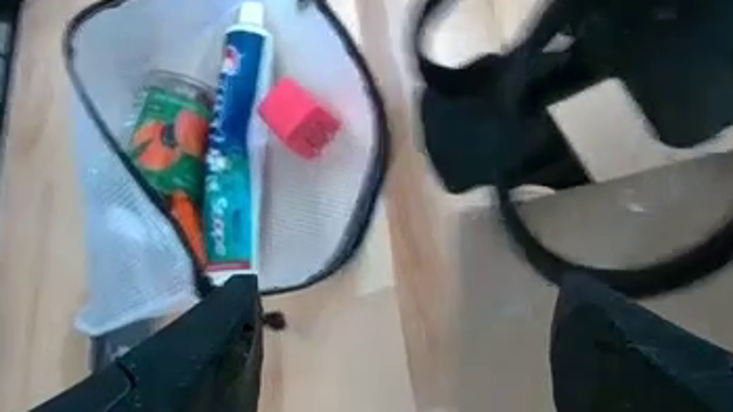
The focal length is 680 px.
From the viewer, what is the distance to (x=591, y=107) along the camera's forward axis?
37.9 centimetres

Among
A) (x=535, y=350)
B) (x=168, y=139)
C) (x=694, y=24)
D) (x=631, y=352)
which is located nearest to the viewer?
(x=631, y=352)

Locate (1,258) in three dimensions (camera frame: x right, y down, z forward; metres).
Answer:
(-0.321, 0.046, 0.592)

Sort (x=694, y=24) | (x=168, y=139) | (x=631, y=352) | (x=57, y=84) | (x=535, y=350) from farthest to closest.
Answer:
1. (x=57, y=84)
2. (x=168, y=139)
3. (x=535, y=350)
4. (x=694, y=24)
5. (x=631, y=352)

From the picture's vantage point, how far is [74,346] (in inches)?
20.08

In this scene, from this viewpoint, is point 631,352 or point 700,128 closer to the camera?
point 631,352

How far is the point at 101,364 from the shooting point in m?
0.491

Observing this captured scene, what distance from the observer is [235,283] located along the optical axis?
0.314 feet

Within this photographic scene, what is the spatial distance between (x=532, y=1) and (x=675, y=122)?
0.783 feet

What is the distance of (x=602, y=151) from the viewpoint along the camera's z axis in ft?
1.203

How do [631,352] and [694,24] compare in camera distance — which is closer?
[631,352]

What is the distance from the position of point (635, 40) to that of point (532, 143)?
0.216 feet

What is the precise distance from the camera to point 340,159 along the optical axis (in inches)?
17.68

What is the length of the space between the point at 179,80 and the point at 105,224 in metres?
0.126

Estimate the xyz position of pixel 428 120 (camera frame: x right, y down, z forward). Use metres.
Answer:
(0.024, -0.034, 0.268)

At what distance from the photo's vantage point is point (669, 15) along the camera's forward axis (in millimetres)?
186

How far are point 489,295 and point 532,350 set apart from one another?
2.7 cm

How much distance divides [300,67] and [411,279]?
0.620 ft

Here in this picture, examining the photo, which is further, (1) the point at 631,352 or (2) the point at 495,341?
(2) the point at 495,341

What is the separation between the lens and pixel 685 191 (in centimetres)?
21.5

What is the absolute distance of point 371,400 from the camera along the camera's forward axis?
1.253ft

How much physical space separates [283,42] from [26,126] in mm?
297

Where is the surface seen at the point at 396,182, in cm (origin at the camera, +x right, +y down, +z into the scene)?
(1.9, -1.4, 42.3)
